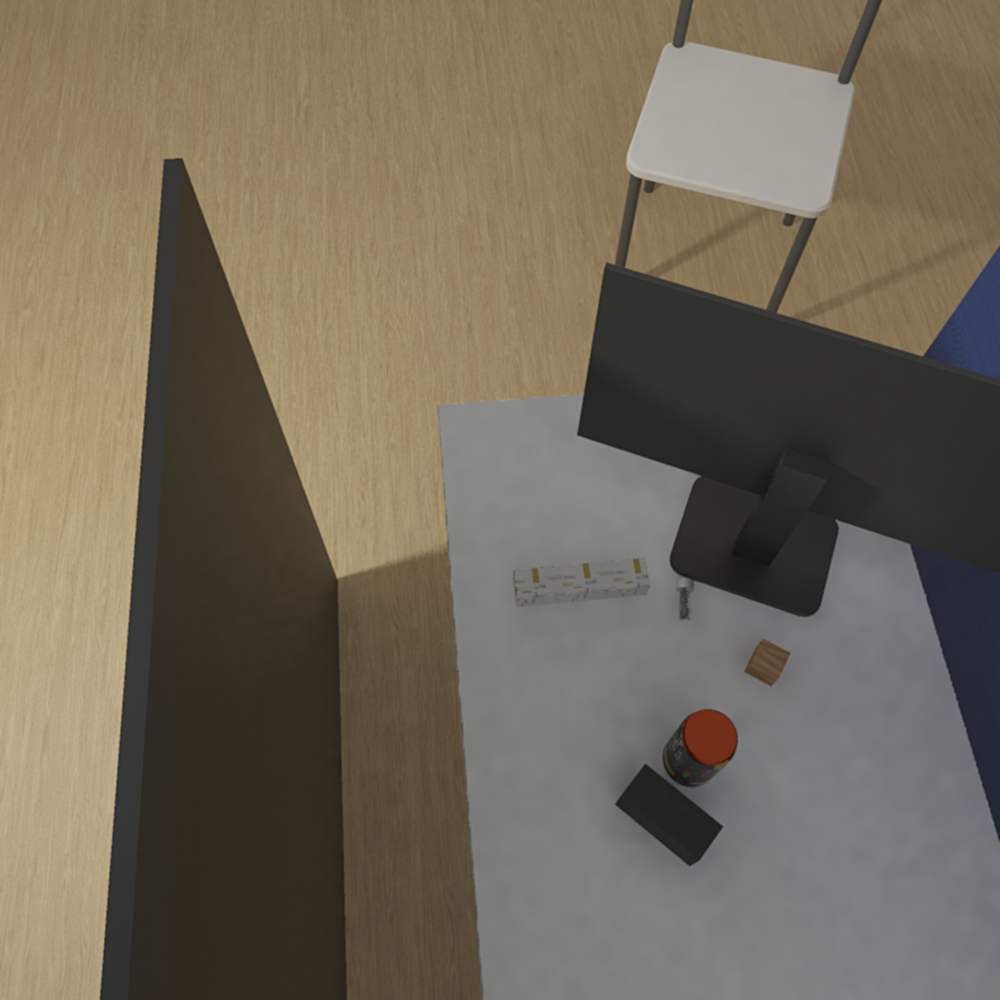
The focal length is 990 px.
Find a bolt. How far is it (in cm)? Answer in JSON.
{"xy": [684, 598], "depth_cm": 137.7}
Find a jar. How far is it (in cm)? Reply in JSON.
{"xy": [700, 748], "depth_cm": 116.4}
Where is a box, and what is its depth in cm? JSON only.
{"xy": [669, 815], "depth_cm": 120.1}
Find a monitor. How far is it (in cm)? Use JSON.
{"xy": [790, 436], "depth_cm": 116.5}
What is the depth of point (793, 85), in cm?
220.7
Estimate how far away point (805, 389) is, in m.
1.08
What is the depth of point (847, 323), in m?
2.49
